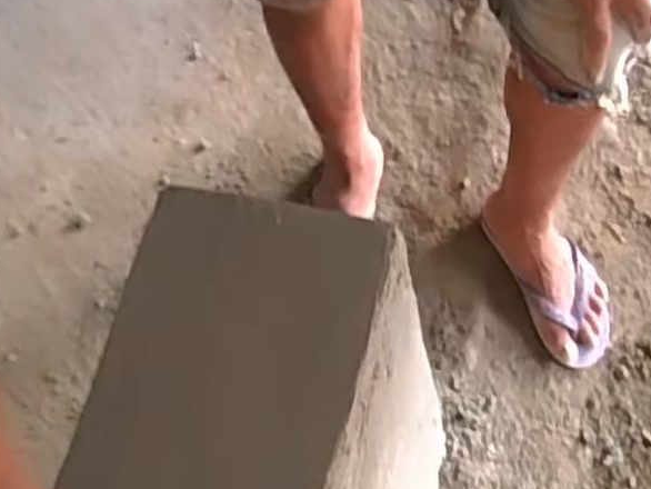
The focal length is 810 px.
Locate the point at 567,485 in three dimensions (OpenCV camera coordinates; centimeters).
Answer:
(30.9, 30.8, 98.3)

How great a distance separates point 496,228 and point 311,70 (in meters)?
0.312

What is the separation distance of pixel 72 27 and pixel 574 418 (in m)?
0.987

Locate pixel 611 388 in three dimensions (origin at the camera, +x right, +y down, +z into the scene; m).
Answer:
(0.380, 0.191, 1.022)

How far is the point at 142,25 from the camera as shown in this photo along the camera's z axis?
54.47 inches

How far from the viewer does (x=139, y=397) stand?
397 mm

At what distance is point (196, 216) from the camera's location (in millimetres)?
428

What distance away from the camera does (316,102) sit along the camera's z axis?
0.985 metres

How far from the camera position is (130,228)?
1.249 m

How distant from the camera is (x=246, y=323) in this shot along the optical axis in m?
0.399

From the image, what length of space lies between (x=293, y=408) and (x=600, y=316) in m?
0.754

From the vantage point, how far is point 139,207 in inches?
49.46

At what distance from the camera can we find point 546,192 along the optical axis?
92.5 centimetres

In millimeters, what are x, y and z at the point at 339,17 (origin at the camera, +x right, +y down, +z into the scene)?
(20, -236, 882)

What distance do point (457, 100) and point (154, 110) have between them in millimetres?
461

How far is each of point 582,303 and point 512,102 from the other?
0.323 metres

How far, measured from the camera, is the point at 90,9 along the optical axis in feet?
4.627
